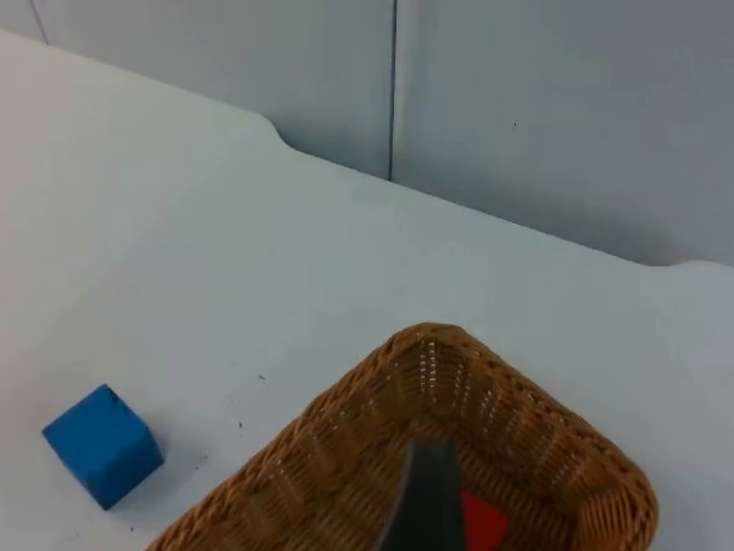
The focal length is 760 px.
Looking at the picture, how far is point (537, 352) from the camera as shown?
0.58 m

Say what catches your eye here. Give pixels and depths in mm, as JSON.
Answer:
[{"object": "basket", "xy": [520, 398], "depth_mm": 485}, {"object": "blue cube", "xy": [103, 444], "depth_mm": 482}, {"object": "red cube", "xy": [482, 522], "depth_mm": 436}]

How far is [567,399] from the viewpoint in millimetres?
556

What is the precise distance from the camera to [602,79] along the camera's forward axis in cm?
56.2

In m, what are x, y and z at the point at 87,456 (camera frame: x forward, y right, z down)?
(0.477, -0.174, 0.113)

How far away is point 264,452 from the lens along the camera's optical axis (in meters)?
0.46

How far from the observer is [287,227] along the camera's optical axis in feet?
2.18

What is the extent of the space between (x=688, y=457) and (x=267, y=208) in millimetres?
389

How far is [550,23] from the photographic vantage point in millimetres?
548

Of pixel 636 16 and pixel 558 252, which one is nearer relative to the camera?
pixel 636 16

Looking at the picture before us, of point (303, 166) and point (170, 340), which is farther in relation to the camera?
point (303, 166)

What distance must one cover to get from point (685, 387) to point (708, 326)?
0.06 meters

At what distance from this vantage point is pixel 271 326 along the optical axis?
0.60 m

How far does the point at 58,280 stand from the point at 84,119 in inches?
7.93

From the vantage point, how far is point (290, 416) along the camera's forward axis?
21.60 inches

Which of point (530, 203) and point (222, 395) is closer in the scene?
point (222, 395)

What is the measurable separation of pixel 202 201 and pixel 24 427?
0.24 metres

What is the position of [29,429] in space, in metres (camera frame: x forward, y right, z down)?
(0.544, -0.238, 0.109)
